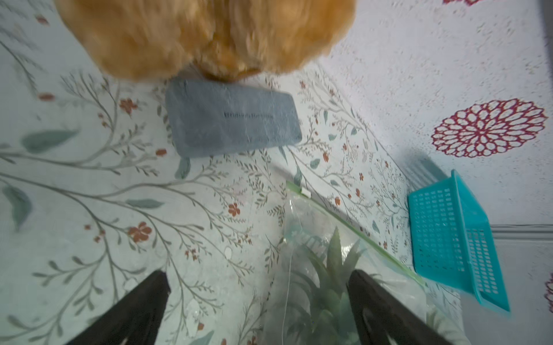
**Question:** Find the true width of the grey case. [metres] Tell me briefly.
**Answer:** Somewhere near 0.070 m.

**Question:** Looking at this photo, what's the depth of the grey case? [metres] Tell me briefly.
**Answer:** Approximately 0.197 m.

